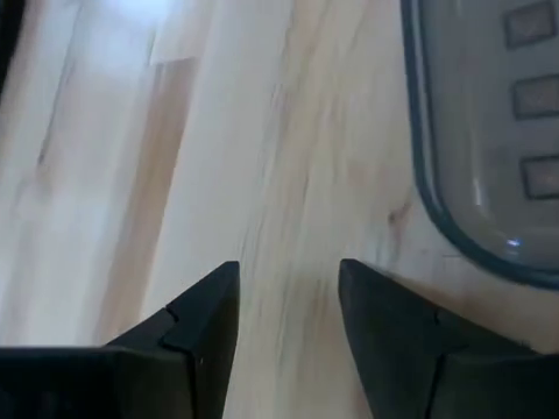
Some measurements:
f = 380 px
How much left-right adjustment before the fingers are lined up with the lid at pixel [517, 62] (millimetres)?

56 millimetres to the right

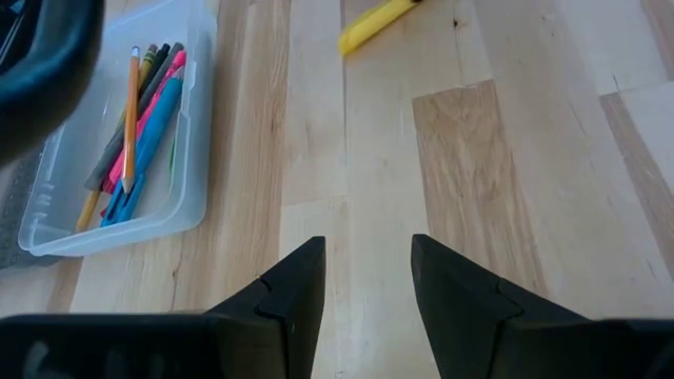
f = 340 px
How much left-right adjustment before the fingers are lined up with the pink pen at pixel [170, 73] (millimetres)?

157 millimetres to the left

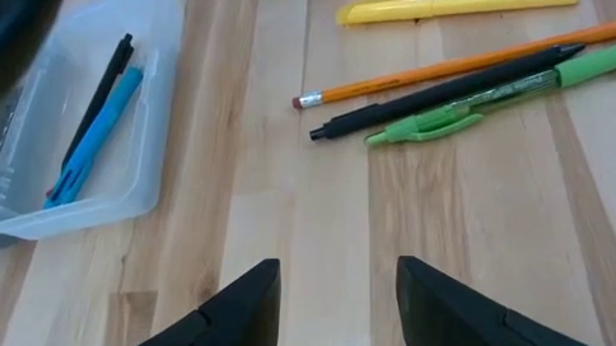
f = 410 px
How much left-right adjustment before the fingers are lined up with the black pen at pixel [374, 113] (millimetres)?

30 millimetres to the right

